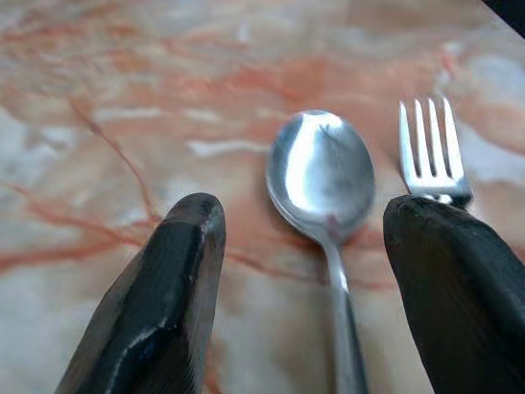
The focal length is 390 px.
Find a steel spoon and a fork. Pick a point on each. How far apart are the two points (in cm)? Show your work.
Steel spoon: at (322, 174), depth ≈ 13.7 cm
Fork: at (436, 184), depth ≈ 14.5 cm
Difference in the image plane ≈ 4.5 cm
Depth difference = 14.5 − 13.7 = 0.8 cm
Total distance = √(difference in the image plane² + depth difference²) = √(4.5² + 0.8²) = 4.6 cm
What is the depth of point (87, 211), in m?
0.146
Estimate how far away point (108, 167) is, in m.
0.163
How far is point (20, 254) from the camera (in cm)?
13.3
